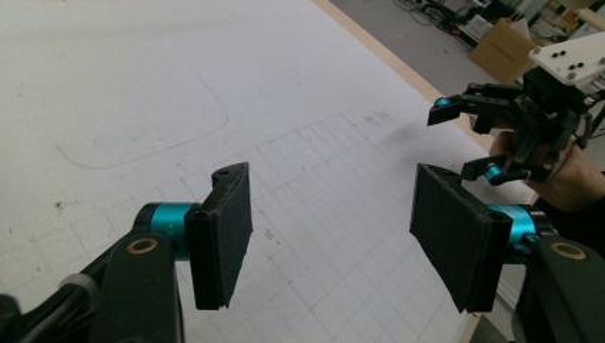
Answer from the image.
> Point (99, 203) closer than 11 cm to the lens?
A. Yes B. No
B. No
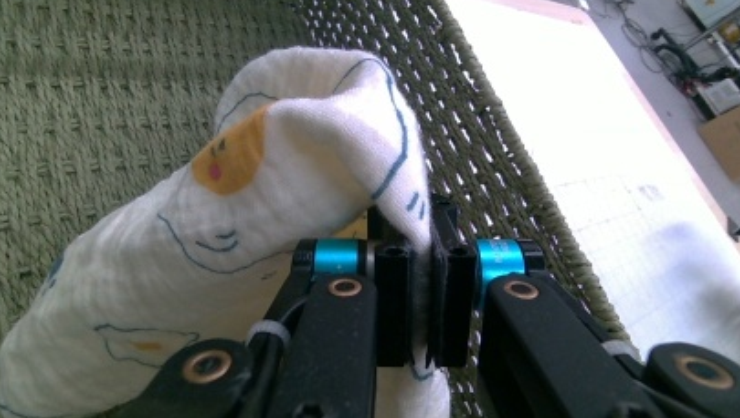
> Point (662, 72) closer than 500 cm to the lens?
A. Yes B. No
A. Yes
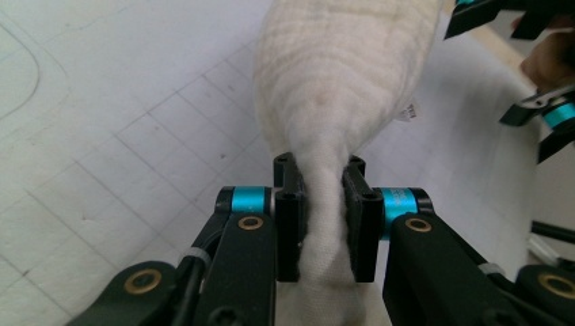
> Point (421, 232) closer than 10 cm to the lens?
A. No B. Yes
B. Yes
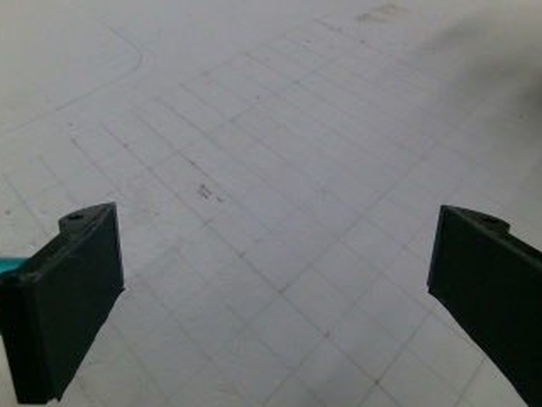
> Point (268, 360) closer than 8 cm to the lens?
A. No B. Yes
A. No
